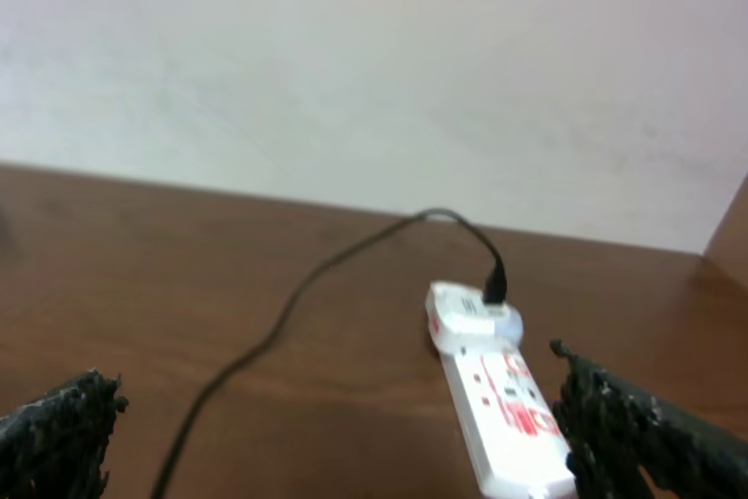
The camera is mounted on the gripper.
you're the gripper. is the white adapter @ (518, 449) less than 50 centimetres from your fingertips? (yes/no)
yes
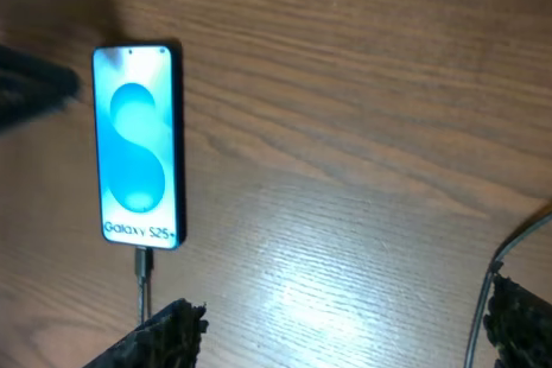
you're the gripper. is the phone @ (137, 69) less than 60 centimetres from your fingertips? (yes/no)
yes
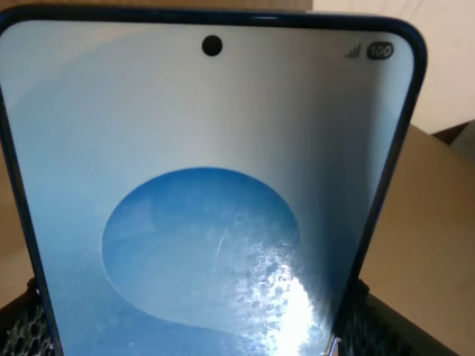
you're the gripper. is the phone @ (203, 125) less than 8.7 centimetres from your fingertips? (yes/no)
yes
